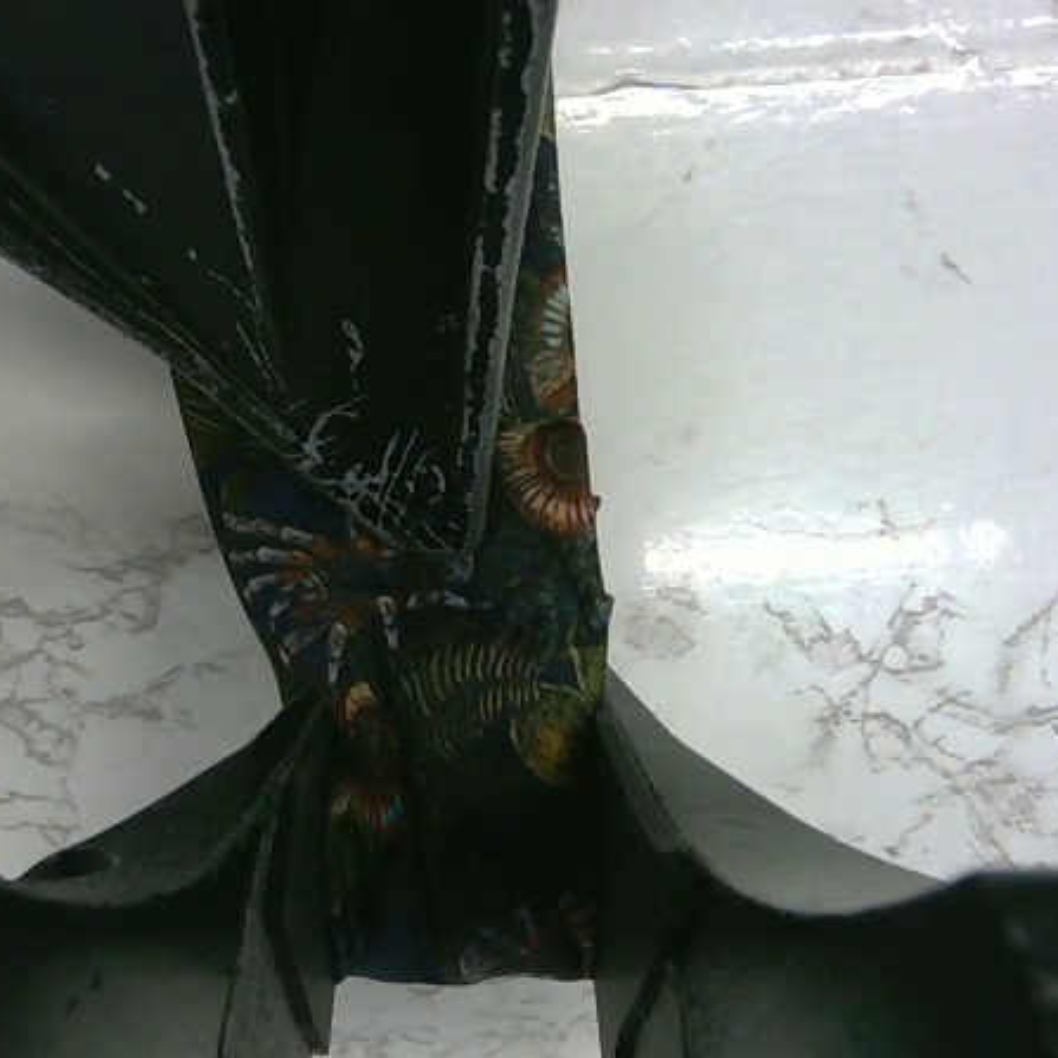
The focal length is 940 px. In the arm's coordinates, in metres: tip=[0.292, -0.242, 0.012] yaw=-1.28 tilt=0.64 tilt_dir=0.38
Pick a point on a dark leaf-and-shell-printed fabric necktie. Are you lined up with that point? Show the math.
Dark leaf-and-shell-printed fabric necktie: at (455, 668)
Where the gripper would land if it went straight down: (467, 688)
Offset right in the picture ≈ 0.001 m
Offset up in the picture ≈ 0.012 m
Picture right, in the arm's axes = (cos(yaw), sin(yaw)) = (cos(-1.28), sin(-1.28)) = (0.287, -0.958)
Picture up, in the arm's axes = (-sin(yaw), cos(yaw)) = (0.958, 0.287)
Move = offset right * picture right + offset up * picture up = 0.001 * (0.287, -0.958) + 0.012 * (0.958, 0.287) = (0.012, 0.002) m
Target = tip + move = (0.292, -0.242) + (0.012, 0.002) = (0.304, -0.240) m
Length of the move = sqrt(0.012^2 + 0.002^2) = 0.012 m
Lined up (within 0.02 m)? 0.012 < 0.02, so yes
